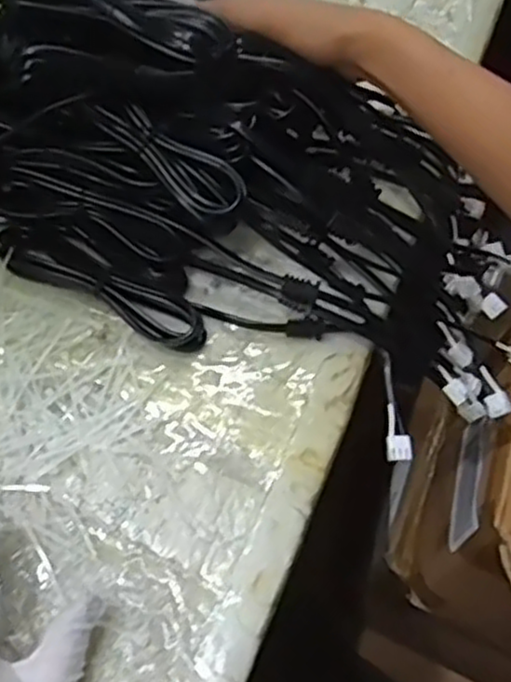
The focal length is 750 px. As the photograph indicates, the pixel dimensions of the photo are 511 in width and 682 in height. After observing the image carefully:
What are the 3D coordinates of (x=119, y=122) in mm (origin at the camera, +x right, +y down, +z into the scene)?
(-83, -134, 445)

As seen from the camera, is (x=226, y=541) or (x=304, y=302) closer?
(x=226, y=541)

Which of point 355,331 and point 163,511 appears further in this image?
point 355,331

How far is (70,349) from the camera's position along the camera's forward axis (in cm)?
45.3

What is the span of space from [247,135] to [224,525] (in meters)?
0.23

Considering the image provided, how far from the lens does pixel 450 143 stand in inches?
17.70

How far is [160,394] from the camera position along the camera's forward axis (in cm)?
44.6

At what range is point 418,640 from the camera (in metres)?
0.90

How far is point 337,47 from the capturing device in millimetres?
450

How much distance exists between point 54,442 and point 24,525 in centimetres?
4.7

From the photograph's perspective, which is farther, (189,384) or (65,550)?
(189,384)

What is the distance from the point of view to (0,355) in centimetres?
44.1

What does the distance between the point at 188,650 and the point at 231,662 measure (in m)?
0.02

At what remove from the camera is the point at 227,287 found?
1.609ft

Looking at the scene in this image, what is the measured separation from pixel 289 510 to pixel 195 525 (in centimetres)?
5.3

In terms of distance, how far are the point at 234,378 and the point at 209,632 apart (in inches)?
5.62

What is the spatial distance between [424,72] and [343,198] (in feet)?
0.36

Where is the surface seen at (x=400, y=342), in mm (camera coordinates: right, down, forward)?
(92, 1, 479)

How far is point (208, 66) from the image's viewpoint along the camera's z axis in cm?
44.7

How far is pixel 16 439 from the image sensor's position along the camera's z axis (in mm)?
419

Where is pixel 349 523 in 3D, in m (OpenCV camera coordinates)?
(0.114, 0.222, 0.940)
